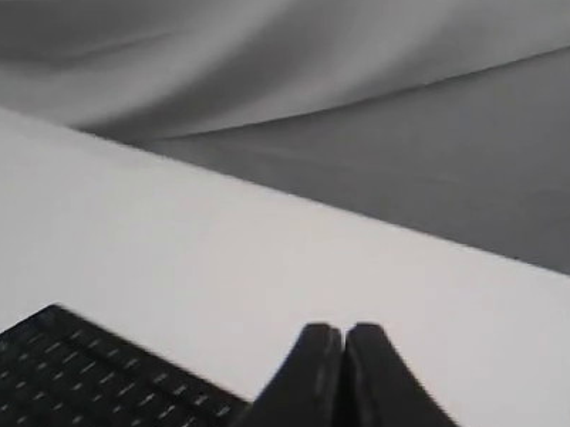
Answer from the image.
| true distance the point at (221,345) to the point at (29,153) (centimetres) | 46.8 |
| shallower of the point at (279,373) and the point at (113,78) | point at (279,373) |
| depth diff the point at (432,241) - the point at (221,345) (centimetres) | 15.1 |
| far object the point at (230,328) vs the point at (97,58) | point at (97,58) |
